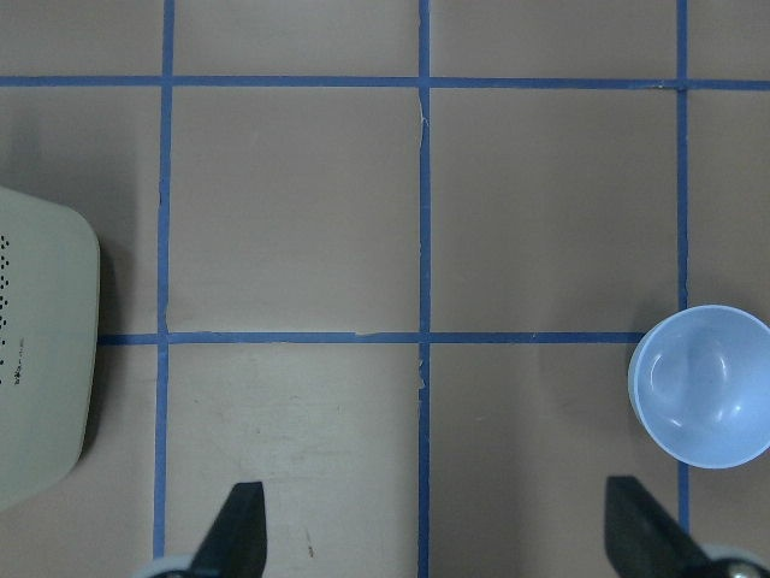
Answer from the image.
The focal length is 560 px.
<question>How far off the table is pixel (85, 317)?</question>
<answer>Its height is 3.8 centimeters.</answer>
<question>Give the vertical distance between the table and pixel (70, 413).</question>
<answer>It's 4.2 centimeters up.</answer>
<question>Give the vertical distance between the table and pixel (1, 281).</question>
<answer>Its height is 13.2 centimeters.</answer>
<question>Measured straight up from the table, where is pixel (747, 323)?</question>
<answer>Its height is 5.1 centimeters.</answer>
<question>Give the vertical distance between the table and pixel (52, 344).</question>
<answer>It's 7.6 centimeters up.</answer>
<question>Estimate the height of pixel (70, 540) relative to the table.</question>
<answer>Its height is 0.0 centimeters.</answer>
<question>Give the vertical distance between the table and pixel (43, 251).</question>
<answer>It's 9.0 centimeters up.</answer>
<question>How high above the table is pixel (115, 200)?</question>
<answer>It's 0.0 centimeters up.</answer>
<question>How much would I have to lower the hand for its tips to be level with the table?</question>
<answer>The drop is 35.1 centimeters.</answer>
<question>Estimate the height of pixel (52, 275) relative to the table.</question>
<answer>It's 8.0 centimeters up.</answer>
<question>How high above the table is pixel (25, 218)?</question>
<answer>Its height is 10.6 centimeters.</answer>
